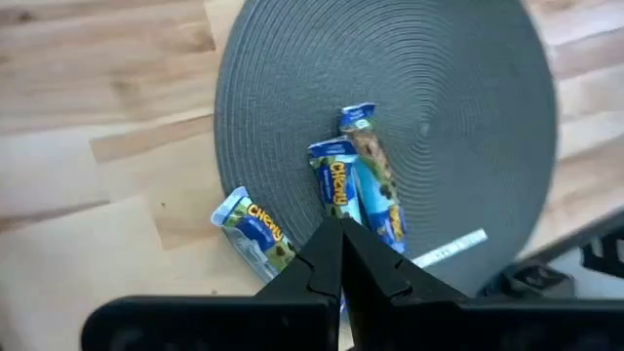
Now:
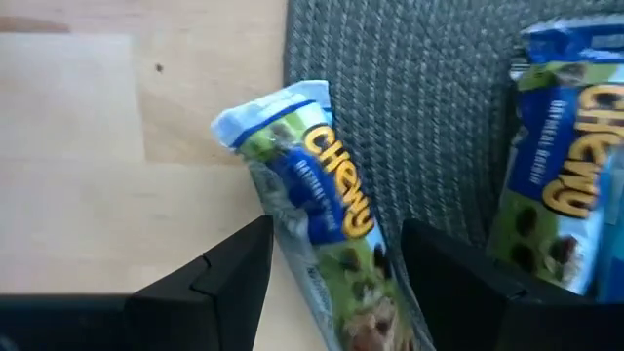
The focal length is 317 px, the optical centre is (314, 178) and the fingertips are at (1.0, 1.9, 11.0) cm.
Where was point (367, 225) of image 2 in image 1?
[281, 235]
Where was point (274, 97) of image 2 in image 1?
[228, 200]
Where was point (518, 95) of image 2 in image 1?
[315, 170]
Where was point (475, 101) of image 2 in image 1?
[302, 175]
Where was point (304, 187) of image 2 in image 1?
[254, 229]
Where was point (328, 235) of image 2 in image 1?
[268, 245]
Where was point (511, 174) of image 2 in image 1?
[323, 198]
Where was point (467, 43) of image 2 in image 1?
[291, 156]
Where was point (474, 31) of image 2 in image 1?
[292, 151]
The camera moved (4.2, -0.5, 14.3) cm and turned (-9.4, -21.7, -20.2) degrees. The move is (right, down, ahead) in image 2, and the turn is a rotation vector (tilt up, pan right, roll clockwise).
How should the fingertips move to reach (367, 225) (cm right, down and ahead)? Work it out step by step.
Match in image 1: (281, 235)
Lens distortion: small
Corrected for the turn = (281, 235) rotated by (9.4, 21.7, 20.2) degrees = (392, 190)
Shift in y = 190 - 225 = -35 px
Pixels from centre = 190 - 178 = 12 px
Depth = (focal length * move down - pixels from centre * move ahead) / shift = (317 * (-0.5) - 12 * 14.3) / (-35) = (-158.5 - 171.6) / (-35) = -330.1 / (-35) = 9.4 cm
Right of the camera = (x - centre x) * depth / focal length = (367 - 314) * 9.4 / 317 = 1.6 cm
Down from the camera = (y - centre y) * depth / focal length = (225 - 178) * 9.4 / 317 = 1.4 cm
Offset = (right, down, depth) - fingertips = (1.6, 1.4, 9.4) - (1.0, 1.9, 11.0) = (0.6, -0.5, -1.6) cm
If I closed now, would that point be between the fingertips? maybe
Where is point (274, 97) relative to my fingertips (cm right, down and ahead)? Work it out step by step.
Match in image 1: (228, 200)
Lens distortion: small
Corrected for the turn = (228, 200) rotated by (9.4, 21.7, 20.2) degrees = (355, 139)
Shift in x = 355 - 274 = 81 px
Pixels from centre = 355 - 314 = 41 px
Depth = (focal length * move right - pixels from centre * move ahead) / shift = (317 * 4.2 - 41 * 14.3) / 81 = (1331.4 - 586.3) / 81 = 745.1 / 81 = 9.2 cm
Right of the camera = (x - centre x) * depth / focal length = (274 - 314) * 9.2 / 317 = -1.2 cm
Down from the camera = (y - centre y) * depth / focal length = (97 - 178) * 9.2 / 317 = -2.4 cm
Offset = (right, down, depth) - fingertips = (-1.2, -2.4, 9.2) - (1.0, 1.9, 11.0) = (-2.2, -4.3, -1.8) cm
If I closed now, would that point be between the fingertips? no
